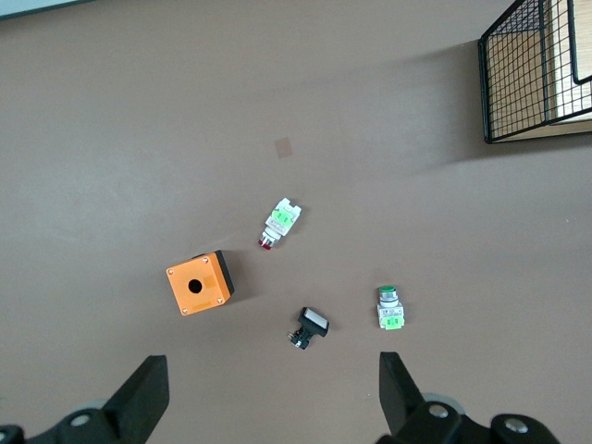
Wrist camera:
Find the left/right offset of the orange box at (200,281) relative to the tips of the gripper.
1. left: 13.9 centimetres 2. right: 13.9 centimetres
1

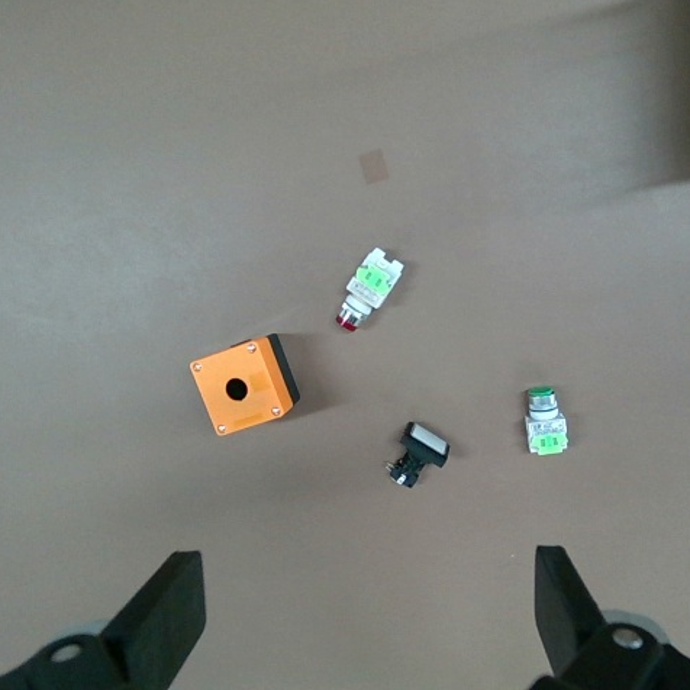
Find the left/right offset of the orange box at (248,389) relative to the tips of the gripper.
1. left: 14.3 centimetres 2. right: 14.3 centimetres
1

